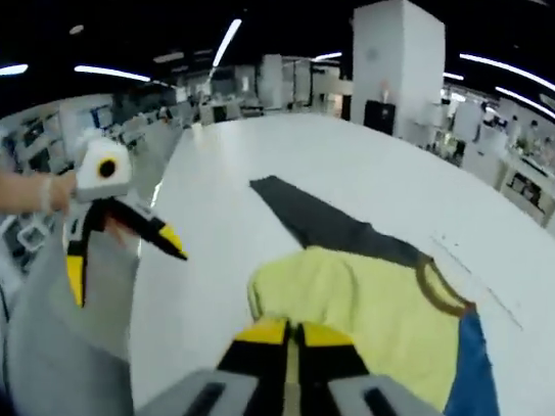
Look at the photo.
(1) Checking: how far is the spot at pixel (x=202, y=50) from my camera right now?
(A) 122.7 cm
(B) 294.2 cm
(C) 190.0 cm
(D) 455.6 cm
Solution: (D) 455.6 cm
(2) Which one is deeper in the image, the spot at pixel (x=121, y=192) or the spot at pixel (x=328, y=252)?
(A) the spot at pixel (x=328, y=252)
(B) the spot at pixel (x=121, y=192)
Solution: (A) the spot at pixel (x=328, y=252)
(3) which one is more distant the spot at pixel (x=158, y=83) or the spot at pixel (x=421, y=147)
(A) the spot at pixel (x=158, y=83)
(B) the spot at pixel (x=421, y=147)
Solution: (A) the spot at pixel (x=158, y=83)
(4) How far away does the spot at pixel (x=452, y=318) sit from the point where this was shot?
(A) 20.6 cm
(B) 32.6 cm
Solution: (A) 20.6 cm
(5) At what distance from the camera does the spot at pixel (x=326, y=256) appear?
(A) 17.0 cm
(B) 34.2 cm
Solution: (B) 34.2 cm
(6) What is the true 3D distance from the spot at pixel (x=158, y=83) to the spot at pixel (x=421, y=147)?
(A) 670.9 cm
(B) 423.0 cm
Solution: (A) 670.9 cm
